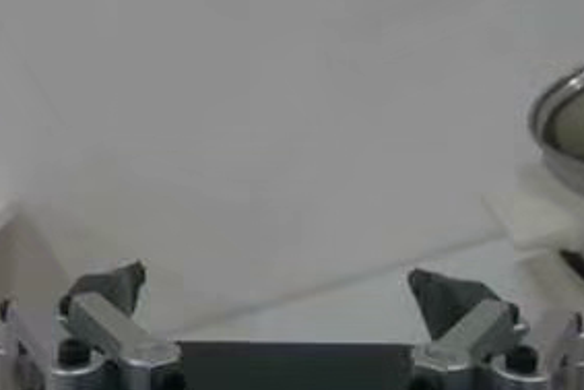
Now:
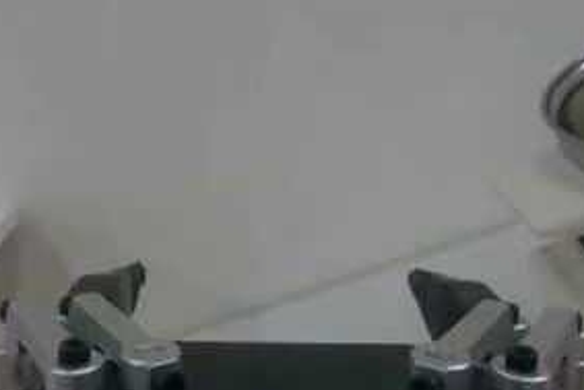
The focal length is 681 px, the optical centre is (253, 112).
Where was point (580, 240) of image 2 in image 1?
[562, 254]
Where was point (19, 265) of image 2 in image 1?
[11, 259]
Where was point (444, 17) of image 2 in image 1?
[440, 28]
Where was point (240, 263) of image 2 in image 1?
[230, 264]
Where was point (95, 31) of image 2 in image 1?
[94, 30]
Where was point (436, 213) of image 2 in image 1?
[426, 222]
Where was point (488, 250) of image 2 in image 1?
[476, 261]
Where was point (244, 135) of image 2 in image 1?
[238, 137]
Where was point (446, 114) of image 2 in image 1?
[439, 124]
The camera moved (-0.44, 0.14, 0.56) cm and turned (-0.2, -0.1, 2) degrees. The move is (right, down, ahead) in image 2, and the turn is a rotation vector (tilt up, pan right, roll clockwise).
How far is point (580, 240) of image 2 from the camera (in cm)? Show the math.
Match in image 1: (562, 254)
Lens distortion: small
With the camera's turn undone = (562, 254) rotated by (0.2, 0.1, -2) degrees = (568, 241)
Disparity in x = 568 - 580 = -12 px
Pixels from centre = 568 - 253 = 315 px
Depth = (focal length · move right - pixels from centre · move ahead) / disparity = (681 · (-0.44) - 315 · 0.56) / (-12) = (-299.64 - 176.4) / (-12) = -476.04 / (-12) = 39.7 cm
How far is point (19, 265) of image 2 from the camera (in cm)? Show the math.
Match in image 1: (11, 259)
Lens distortion: small
With the camera's turn undone = (11, 259) rotated by (0.2, 0.1, -2) degrees = (18, 265)
Disparity in x = 18 - 19 = -1 px, too small to triangulate
Depth ≈ 74.9 cm
